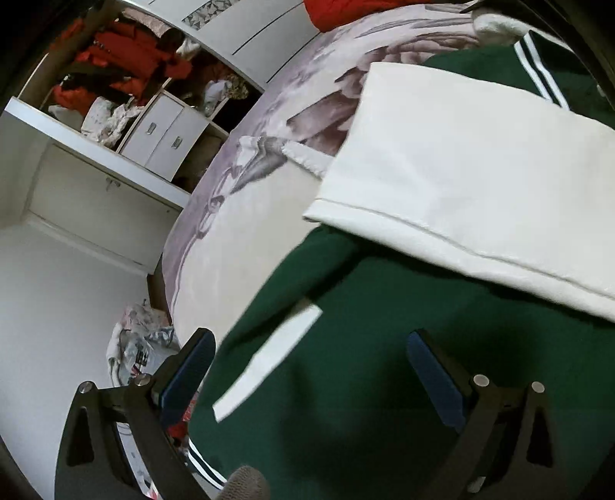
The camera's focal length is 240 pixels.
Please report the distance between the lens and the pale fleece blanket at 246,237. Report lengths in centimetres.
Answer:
The camera is 29.4 centimetres from the pale fleece blanket at 246,237.
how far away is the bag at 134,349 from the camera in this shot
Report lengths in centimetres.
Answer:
It's 78.3 centimetres away.
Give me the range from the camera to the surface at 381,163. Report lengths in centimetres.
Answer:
Somewhere near 15.5 centimetres.
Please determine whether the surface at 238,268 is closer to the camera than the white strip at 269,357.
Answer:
No.
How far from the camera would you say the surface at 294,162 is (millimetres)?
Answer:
Somewhere near 284 millimetres.
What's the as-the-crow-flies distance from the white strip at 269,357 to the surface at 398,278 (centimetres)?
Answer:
I'd say 12.5 centimetres.
